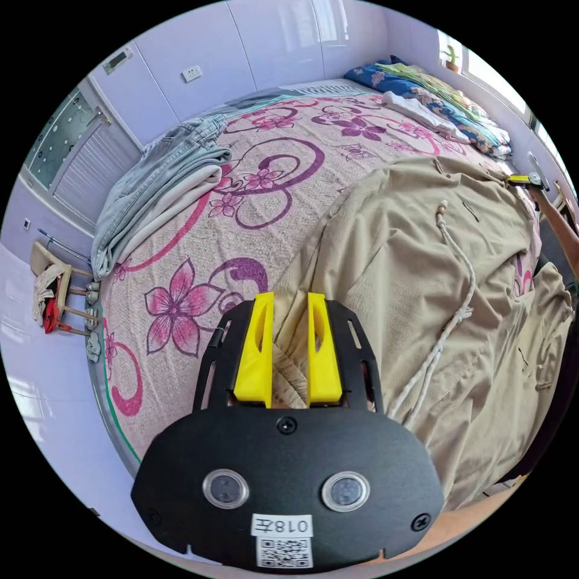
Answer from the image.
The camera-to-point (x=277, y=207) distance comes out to 371 mm.
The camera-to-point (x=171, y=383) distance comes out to 263 mm.
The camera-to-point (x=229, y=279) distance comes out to 322 mm.
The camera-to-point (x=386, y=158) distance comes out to 394 mm.
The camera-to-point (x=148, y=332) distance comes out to 303 mm.
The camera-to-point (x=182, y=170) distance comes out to 348 mm.
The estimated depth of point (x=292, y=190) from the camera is 383 mm.
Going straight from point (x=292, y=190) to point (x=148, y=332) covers 490 mm.
